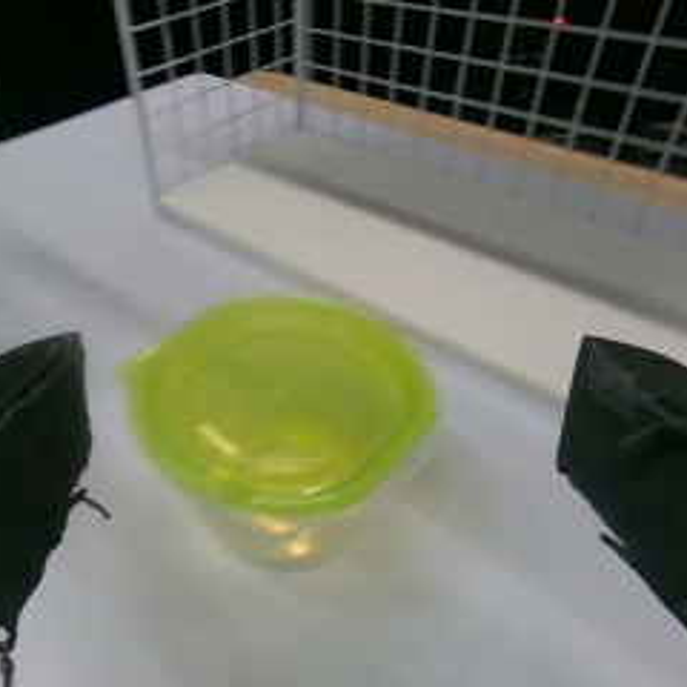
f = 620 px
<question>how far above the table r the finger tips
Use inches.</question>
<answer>I'd estimate 5.5 in.</answer>
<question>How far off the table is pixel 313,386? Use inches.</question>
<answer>Its height is 2.2 in.</answer>
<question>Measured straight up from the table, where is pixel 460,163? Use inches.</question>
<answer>It's 0.6 in up.</answer>
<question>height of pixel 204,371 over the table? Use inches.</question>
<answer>It's 2.2 in up.</answer>
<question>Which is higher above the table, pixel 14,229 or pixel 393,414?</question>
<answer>It's pixel 393,414.</answer>
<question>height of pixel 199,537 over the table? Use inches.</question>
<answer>It's 0.0 in up.</answer>
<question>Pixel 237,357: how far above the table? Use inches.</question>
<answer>It's 2.2 in up.</answer>
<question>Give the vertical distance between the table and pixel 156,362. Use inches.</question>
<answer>It's 2.5 in up.</answer>
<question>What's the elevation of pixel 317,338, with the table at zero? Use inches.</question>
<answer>It's 2.3 in up.</answer>
